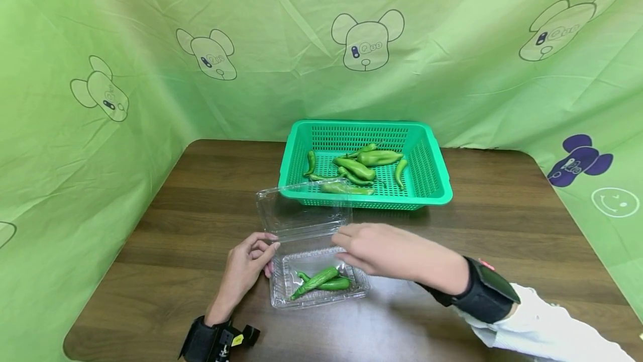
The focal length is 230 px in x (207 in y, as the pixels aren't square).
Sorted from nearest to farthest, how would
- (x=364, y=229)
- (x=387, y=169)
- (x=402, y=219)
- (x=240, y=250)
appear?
(x=364, y=229) → (x=240, y=250) → (x=402, y=219) → (x=387, y=169)

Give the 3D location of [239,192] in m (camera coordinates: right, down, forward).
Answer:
(-0.199, 0.036, 0.600)

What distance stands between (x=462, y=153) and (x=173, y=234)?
30.59 inches

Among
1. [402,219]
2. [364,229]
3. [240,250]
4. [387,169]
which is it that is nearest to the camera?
[364,229]

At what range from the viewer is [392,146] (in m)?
0.629

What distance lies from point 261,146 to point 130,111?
32.2 centimetres

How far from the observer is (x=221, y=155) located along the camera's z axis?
2.252 feet

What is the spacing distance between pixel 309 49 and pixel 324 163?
0.307 metres

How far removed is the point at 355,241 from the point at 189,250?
0.397 meters

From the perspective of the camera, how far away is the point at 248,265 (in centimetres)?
39.6

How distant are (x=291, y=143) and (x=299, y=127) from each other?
0.064m

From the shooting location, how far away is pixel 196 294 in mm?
452

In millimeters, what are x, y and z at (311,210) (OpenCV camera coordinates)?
(-11, 69, 470)

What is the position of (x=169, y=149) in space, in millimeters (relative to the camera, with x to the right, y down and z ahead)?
(-393, -91, 623)

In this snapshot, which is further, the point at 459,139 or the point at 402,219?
the point at 459,139

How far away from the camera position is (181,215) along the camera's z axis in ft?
1.854

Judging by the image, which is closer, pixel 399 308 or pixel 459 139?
pixel 399 308

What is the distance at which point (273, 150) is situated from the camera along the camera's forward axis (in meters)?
0.706

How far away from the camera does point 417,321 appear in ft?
1.338

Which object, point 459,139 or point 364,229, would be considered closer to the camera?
point 364,229

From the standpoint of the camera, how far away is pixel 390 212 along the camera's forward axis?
543 mm

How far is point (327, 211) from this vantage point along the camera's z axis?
474 mm

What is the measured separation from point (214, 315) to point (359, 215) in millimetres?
338
